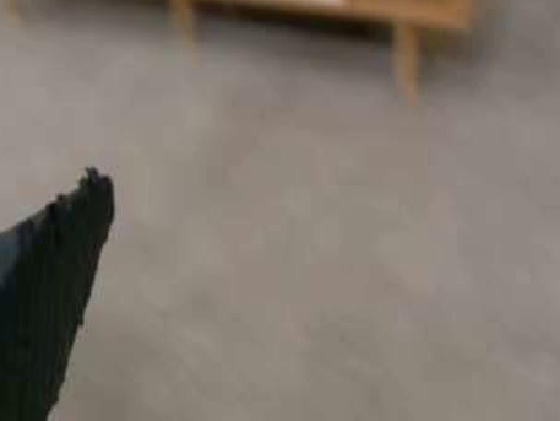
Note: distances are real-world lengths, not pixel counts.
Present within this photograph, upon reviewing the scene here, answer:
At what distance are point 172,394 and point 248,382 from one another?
0.367 feet

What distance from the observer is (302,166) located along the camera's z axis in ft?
4.12

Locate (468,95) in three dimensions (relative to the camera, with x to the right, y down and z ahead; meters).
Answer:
(0.441, -0.203, 1.361)

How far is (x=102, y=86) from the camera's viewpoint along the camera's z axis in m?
1.66

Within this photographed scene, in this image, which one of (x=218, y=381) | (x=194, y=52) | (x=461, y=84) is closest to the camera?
(x=218, y=381)

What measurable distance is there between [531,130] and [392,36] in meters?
0.51

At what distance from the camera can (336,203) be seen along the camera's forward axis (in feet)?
3.78

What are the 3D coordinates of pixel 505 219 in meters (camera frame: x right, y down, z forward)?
(0.405, 0.010, 1.046)

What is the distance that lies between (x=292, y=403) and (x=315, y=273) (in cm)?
22.0

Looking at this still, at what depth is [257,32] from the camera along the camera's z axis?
1.78 metres

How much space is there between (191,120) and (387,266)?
0.64 metres

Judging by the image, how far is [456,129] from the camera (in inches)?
50.01

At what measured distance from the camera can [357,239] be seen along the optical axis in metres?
1.07

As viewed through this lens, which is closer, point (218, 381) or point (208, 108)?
point (218, 381)

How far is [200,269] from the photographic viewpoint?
3.508ft

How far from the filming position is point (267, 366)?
898 mm

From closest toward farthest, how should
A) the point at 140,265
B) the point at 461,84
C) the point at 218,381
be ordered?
the point at 218,381 → the point at 140,265 → the point at 461,84

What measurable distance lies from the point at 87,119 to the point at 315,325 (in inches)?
33.64

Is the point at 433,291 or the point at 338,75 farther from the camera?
the point at 338,75

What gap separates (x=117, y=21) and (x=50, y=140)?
62.2cm

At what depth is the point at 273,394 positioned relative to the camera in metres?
0.86

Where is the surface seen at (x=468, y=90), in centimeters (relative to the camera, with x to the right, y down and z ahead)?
(44.7, -21.4, 137.9)
